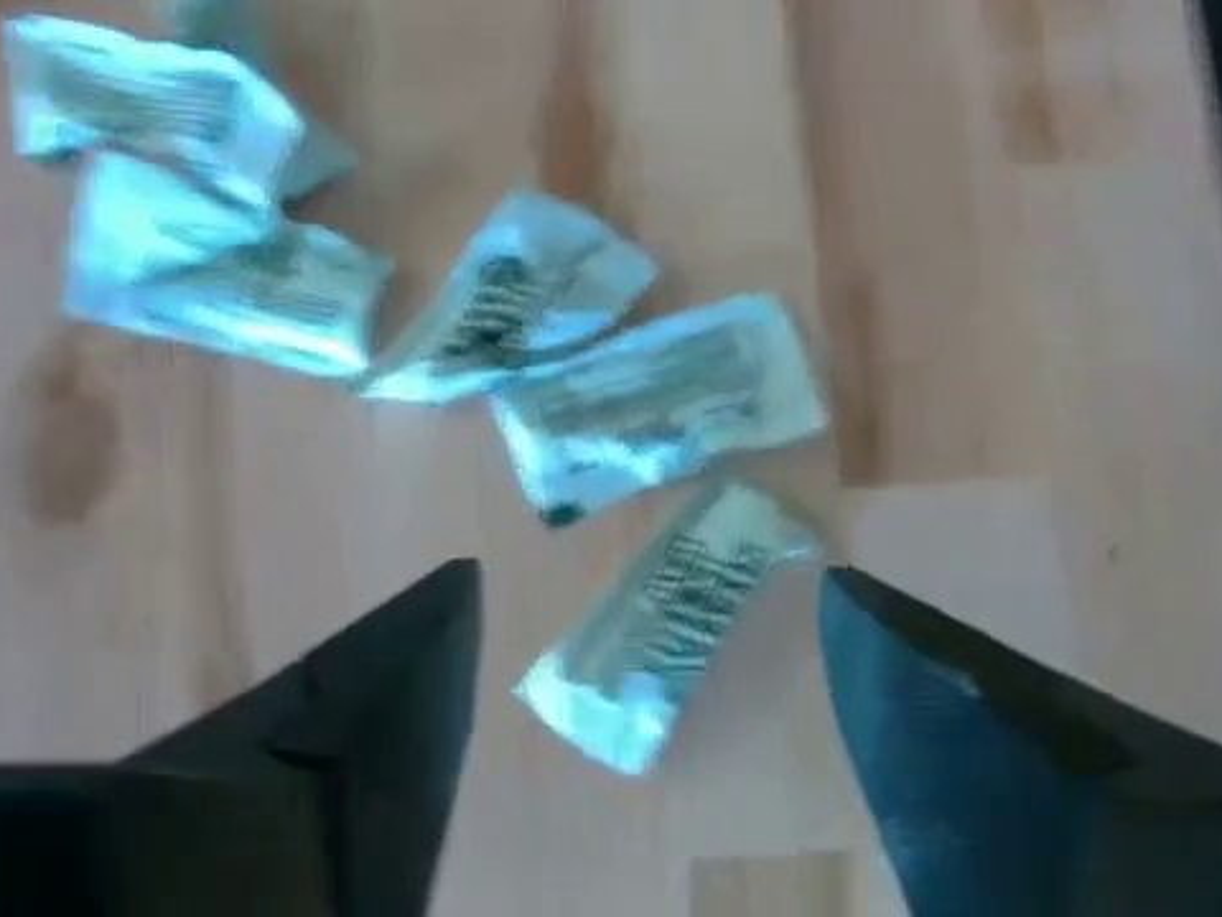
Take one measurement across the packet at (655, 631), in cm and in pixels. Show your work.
Real size ~ 6.0 cm
Edges: (571, 741), (762, 495)
Apparent size = sqrt((762 - 571)**2 + (741 - 495)**2) = 311 px
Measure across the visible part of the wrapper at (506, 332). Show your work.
Real size ~ 4.7 cm
Edges: (457, 398), (594, 217)
Apparent size = sqrt((594 - 457)**2 + (398 - 217)**2) = 227 px
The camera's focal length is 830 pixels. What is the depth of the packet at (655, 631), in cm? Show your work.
Depth = focal length * real size / apparent size = 830 * 6.0 / 311 = 16.0 cm
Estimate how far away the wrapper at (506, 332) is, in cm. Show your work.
Depth = focal length * real size / apparent size = 830 * 4.7 / 227 = 17.2 cm
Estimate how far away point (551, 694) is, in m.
0.15
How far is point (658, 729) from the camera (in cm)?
15.0
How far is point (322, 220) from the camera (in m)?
0.17
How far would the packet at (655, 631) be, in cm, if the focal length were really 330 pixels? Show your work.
Depth = focal length * real size / apparent size = 330 * 6.0 / 311 = 6.4 cm
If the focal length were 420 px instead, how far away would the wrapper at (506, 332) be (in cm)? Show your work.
Depth = focal length * real size / apparent size = 420 * 4.7 / 227 = 8.7 cm
